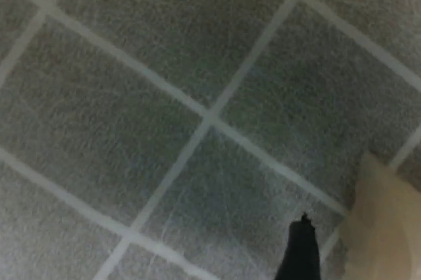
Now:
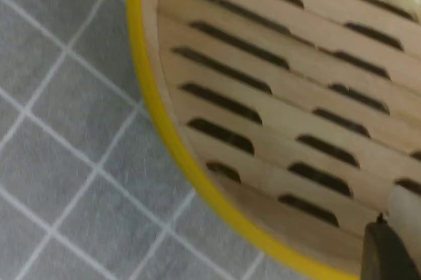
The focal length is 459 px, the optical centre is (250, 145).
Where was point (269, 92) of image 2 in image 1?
out of view
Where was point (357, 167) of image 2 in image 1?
out of view
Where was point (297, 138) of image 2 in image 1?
out of view
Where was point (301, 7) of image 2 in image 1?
out of view
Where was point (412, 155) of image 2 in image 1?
out of view
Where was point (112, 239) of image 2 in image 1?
out of view
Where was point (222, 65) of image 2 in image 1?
out of view
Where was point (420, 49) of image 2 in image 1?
out of view
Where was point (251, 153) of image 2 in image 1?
out of view
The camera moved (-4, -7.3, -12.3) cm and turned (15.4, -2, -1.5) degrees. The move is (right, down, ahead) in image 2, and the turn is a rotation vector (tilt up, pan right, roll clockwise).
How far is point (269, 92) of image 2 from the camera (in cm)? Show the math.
Same point in image 1: out of view, so can't triangulate
Depth: about 21.9 cm
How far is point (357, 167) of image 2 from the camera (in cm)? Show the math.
Same point in image 1: out of view, so can't triangulate
Depth: about 21.7 cm
